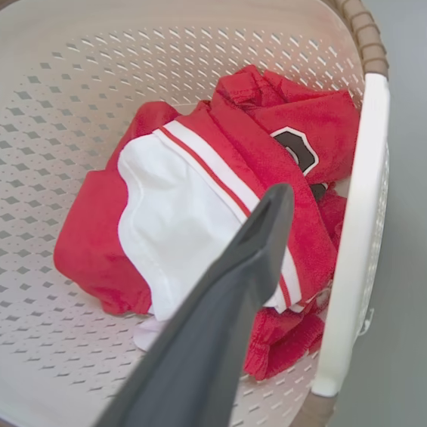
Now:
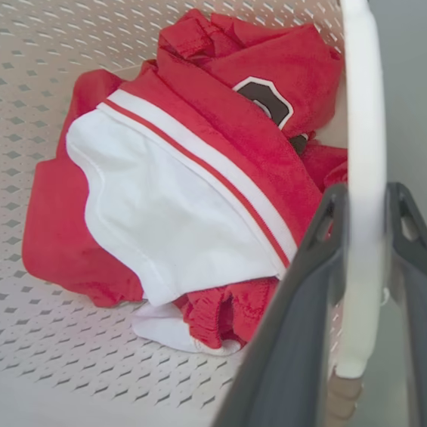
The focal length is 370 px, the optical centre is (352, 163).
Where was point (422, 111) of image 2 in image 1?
out of view
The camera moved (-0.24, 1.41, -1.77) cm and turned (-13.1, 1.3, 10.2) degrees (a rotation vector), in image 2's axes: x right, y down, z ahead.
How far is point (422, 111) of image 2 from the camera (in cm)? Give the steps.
Same point in image 1: out of view, so can't triangulate
Estimated depth ≈ 28.0 cm
